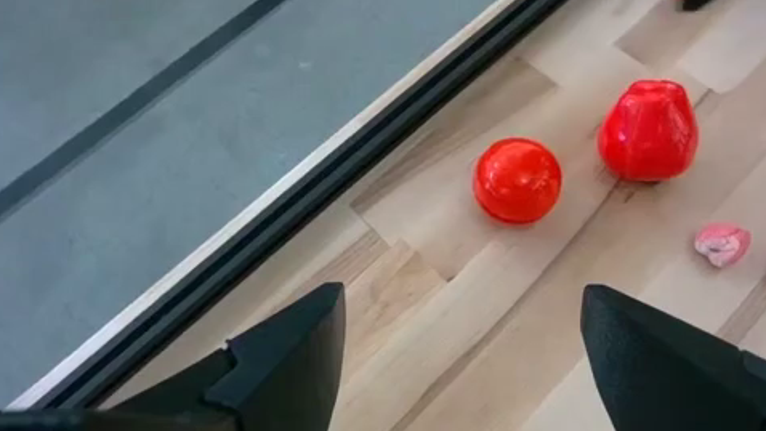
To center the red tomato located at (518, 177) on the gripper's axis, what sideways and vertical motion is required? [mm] Right: 49 mm; down: 29 mm.
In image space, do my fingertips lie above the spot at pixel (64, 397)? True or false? True.
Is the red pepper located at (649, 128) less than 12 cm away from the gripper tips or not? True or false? False.
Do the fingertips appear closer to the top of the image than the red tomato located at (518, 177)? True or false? False.
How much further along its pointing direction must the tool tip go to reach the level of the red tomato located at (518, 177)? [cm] About 20.2 cm.
